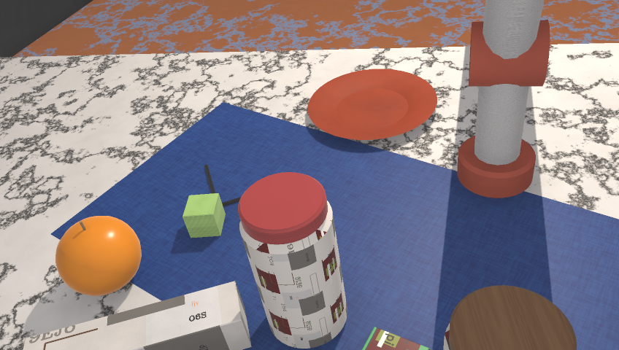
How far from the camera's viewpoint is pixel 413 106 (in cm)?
71.2

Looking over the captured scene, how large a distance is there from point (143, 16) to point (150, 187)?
2.617 m

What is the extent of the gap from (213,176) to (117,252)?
0.605 ft

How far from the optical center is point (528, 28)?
448 mm

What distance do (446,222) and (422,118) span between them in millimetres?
170

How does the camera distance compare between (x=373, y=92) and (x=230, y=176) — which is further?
(x=373, y=92)

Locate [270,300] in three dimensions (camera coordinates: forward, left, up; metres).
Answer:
(0.429, 0.031, -0.099)

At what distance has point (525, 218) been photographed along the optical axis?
547mm

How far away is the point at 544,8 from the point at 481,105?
2205 mm

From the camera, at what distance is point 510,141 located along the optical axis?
0.542 m

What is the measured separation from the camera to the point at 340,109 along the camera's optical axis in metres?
0.736

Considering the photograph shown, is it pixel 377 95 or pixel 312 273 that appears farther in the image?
pixel 377 95

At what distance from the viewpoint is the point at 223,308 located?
461 mm

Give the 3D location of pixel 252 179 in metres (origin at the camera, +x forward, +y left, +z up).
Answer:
(0.654, 0.068, -0.005)

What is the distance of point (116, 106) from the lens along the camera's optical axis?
0.835m

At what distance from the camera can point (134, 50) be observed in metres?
2.689

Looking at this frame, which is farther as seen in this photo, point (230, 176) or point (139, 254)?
point (230, 176)

